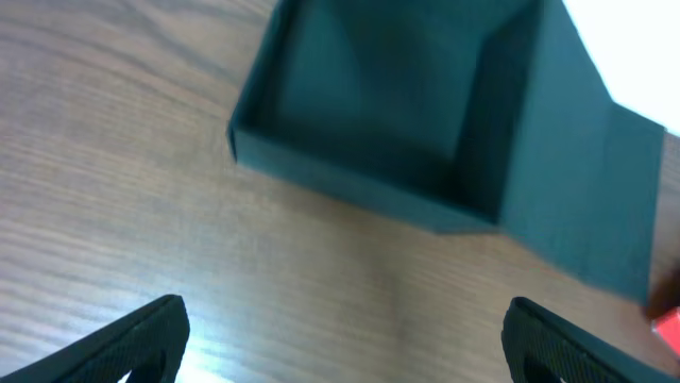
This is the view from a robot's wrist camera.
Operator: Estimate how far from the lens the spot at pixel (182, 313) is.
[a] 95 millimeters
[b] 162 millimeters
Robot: [a] 95 millimeters
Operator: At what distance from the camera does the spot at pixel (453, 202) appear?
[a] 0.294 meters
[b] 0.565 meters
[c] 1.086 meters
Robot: [a] 0.294 meters
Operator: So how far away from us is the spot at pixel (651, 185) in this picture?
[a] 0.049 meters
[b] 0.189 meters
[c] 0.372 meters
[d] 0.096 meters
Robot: [c] 0.372 meters
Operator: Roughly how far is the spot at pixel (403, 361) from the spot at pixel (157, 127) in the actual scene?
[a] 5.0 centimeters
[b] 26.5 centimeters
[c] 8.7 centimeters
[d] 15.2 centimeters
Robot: [b] 26.5 centimeters
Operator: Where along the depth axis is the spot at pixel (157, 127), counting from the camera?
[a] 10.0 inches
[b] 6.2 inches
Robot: [a] 10.0 inches
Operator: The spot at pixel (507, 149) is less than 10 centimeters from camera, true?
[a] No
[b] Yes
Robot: [a] No
